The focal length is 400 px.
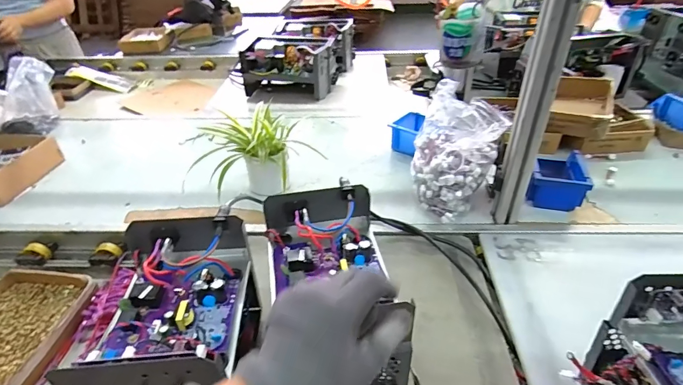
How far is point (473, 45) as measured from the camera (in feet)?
1.746

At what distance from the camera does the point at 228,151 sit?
84.2 cm

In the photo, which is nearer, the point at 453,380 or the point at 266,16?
the point at 453,380

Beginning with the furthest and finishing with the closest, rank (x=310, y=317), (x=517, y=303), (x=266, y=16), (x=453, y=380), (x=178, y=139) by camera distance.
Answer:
(x=266, y=16) > (x=178, y=139) > (x=517, y=303) > (x=453, y=380) > (x=310, y=317)

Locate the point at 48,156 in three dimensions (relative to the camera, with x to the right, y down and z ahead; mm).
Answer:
(-723, -89, 976)

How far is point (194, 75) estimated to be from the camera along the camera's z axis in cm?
168.0

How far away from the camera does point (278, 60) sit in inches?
49.99

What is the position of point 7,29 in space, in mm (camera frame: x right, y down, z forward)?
(-1305, -637, 1545)

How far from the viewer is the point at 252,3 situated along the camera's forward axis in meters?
2.247

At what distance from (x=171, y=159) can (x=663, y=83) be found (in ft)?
5.260

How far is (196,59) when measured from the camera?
1.726 metres

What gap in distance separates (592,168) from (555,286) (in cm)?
41.3

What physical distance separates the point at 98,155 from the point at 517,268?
1077mm

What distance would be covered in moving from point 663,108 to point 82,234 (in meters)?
1.406

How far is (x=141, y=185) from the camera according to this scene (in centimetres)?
106.5

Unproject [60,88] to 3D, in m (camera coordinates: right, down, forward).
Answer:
(-1.133, -0.417, 1.590)

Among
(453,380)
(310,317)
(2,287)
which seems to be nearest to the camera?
(310,317)

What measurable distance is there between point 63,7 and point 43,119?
82.3 centimetres

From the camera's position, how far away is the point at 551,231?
76.1cm

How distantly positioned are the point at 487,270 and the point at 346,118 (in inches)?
26.39

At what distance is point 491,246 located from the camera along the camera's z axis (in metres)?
0.722

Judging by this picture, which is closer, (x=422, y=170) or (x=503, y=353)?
(x=503, y=353)
